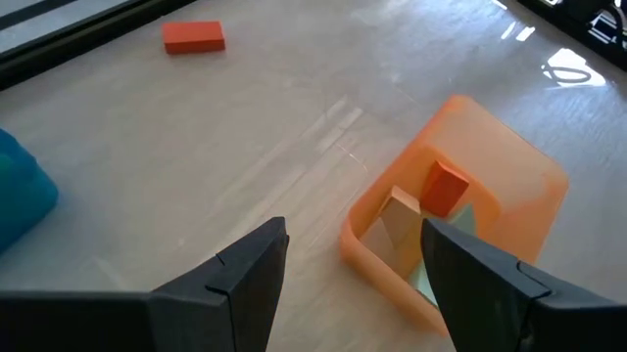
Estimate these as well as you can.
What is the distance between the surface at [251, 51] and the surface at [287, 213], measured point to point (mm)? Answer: 197 mm.
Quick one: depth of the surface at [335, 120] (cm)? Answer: 33.8 cm.
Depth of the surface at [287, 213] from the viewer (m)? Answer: 0.283 m.
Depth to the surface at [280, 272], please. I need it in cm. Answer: 9.6 cm.
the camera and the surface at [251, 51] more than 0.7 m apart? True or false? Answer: False.
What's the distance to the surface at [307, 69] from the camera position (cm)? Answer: 36.1 cm.
